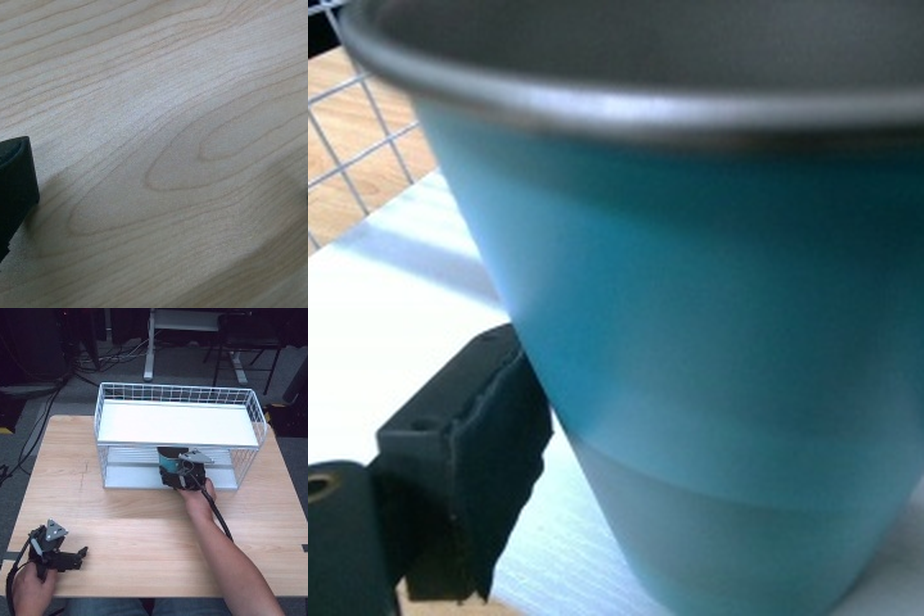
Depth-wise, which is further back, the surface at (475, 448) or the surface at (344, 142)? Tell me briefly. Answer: The surface at (344, 142) is farther.
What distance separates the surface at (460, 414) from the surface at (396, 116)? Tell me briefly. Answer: Around 335 millimetres, point to point.
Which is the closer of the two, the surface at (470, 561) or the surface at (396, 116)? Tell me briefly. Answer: Closer: the surface at (470, 561)
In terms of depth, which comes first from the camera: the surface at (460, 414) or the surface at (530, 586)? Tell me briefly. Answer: The surface at (460, 414), it seems.
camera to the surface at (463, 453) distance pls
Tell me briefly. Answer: 69 millimetres or so.
